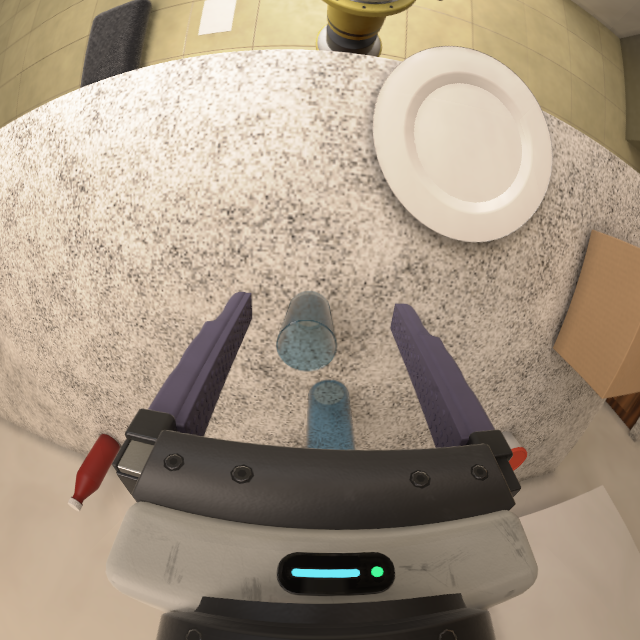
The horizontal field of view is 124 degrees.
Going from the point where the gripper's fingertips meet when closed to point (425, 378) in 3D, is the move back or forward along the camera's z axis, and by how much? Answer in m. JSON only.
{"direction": "back", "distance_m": 0.057}

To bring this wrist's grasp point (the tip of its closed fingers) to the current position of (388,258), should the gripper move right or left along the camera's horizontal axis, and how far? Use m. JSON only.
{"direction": "right", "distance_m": 0.092}

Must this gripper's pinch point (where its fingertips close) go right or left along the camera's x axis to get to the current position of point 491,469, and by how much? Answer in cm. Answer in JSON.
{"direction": "right", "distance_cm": 3.8}

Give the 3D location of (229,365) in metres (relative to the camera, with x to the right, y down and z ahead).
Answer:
(-0.039, 0.020, 0.123)

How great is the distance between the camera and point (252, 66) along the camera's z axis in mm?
270

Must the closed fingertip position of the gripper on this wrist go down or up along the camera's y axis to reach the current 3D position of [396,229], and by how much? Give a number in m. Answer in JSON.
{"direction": "up", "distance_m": 0.115}

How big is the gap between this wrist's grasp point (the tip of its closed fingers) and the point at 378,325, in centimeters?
28.3

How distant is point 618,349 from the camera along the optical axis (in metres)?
0.287

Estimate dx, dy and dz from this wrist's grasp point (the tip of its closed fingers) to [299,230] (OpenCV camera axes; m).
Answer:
(-0.028, -0.112, 0.206)

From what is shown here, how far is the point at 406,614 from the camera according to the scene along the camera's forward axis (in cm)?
2.4

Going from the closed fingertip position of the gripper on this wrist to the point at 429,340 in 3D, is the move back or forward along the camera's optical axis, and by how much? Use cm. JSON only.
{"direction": "back", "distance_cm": 4.1}

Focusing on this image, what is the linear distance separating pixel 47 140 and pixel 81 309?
0.320 m

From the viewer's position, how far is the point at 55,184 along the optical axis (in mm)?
317

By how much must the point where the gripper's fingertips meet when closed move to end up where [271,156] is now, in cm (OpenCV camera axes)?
(-6.3, -20.0, 16.0)

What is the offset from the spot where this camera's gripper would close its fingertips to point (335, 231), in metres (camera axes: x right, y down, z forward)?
(0.019, -0.110, 0.206)

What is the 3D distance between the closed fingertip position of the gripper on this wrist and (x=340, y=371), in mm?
323

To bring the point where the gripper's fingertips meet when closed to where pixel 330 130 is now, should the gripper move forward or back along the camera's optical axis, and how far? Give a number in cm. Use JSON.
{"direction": "forward", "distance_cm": 14.6}

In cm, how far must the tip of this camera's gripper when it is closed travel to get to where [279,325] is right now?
27.7

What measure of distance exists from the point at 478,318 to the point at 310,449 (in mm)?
454

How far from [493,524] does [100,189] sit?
1.727 ft
